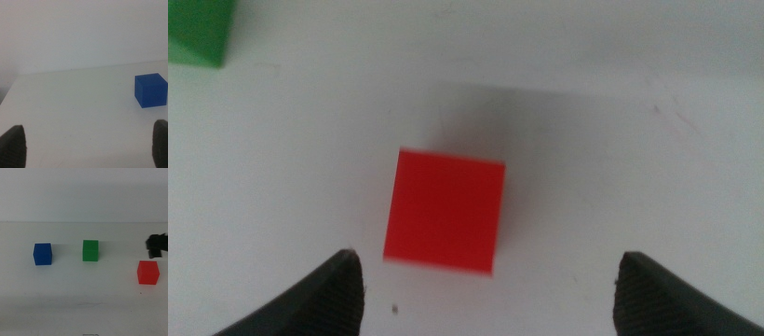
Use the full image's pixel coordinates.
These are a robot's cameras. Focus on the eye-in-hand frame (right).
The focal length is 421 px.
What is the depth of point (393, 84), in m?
0.25
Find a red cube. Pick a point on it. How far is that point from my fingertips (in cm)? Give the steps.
Where the fingertips would meet: at (489, 280), depth ~ 11.9 cm
Red cube: at (445, 210), depth ~ 18.9 cm
Forward = object depth - fingertip depth = 18.9 - 11.9 = 7.0 cm
Right of the fingertips ~ -1.6 cm
Down from the fingertips ~ -1.2 cm
Total distance = sqrt(forward**2 + right**2 + down**2) = sqrt(7.0**2 + (-1.6)**2 + (-1.2)**2) = 7.3 cm
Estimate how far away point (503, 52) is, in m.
0.25
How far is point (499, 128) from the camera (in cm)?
24.9
